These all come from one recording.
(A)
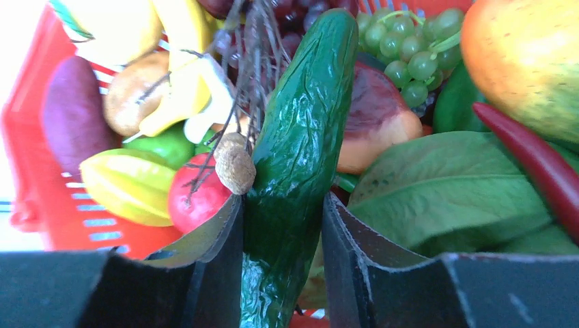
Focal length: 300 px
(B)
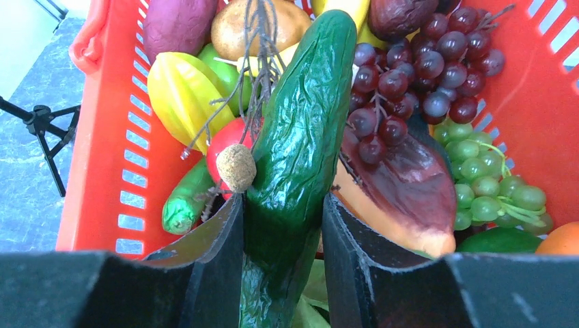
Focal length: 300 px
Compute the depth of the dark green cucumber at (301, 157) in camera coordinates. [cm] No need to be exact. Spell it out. Twelve centimetres.
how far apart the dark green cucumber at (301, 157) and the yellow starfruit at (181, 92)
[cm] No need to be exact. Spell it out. Thirteen centimetres.
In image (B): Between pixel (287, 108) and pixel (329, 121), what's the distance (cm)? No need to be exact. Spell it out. Two centimetres.
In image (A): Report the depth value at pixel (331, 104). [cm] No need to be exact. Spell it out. Twelve centimetres.
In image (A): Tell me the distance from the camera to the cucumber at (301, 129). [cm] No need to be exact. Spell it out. Twelve centimetres.
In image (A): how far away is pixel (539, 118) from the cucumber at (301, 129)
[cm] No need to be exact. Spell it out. Nine centimetres.
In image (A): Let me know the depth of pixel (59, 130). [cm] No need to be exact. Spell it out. Twenty-four centimetres.
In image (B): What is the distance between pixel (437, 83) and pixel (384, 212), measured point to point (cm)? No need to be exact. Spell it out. Eleven centimetres.
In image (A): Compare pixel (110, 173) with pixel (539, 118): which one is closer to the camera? Pixel (539, 118).
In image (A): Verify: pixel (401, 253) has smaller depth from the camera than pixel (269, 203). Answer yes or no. Yes.
